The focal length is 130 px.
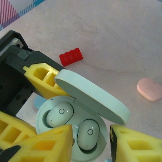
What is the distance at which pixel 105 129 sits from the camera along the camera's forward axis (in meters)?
0.103

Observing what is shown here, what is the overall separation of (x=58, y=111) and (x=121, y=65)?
29.9 cm

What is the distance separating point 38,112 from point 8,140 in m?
0.027

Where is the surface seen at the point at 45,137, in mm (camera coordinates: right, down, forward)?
(-19, 31, 73)

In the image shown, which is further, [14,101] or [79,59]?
[79,59]

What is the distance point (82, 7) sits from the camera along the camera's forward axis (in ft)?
1.671

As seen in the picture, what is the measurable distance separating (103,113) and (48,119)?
41 millimetres

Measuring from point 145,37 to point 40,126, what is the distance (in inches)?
15.70

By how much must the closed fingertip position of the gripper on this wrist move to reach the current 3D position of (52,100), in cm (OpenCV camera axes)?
(-3.0, -2.0, 1.6)

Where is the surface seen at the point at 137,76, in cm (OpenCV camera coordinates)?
(14.7, -1.1, 33.6)

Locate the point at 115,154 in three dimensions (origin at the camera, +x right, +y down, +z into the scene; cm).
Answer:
(2.0, 4.4, 7.7)

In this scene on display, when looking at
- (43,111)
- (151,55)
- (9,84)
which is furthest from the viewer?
(151,55)

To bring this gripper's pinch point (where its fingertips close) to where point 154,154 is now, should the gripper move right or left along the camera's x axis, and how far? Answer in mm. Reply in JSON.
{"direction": "right", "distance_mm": 25}

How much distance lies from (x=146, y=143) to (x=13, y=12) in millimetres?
698

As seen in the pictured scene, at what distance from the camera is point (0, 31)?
544 mm

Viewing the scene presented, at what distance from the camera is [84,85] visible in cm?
7.8

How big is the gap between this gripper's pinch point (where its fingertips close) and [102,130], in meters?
0.014

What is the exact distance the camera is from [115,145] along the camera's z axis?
0.244 feet

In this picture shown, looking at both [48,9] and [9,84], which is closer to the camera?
[9,84]

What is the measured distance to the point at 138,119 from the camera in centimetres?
29.0

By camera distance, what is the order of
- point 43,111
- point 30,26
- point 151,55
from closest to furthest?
point 43,111 < point 151,55 < point 30,26

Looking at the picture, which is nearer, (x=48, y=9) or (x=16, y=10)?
(x=48, y=9)

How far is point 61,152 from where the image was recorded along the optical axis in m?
0.062

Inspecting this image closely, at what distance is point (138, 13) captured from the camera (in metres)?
0.437

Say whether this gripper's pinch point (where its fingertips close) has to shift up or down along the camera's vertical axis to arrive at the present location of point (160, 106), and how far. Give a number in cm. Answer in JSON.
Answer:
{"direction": "down", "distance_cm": 2.2}

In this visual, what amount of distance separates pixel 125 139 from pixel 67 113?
47 mm

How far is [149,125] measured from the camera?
0.280 meters
